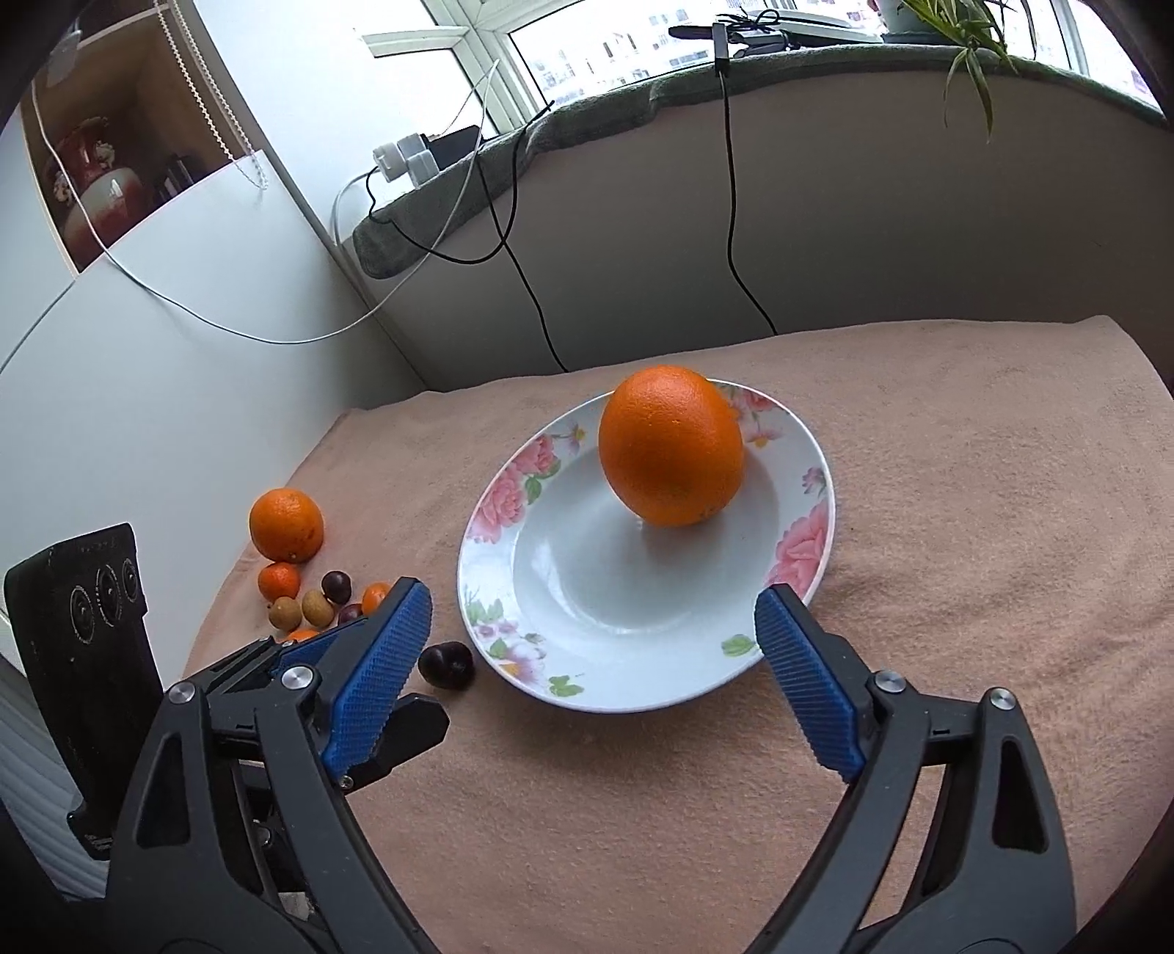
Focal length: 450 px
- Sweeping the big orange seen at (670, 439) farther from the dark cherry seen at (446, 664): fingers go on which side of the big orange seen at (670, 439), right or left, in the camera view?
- Left
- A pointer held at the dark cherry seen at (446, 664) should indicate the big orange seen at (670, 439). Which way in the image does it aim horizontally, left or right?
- Right
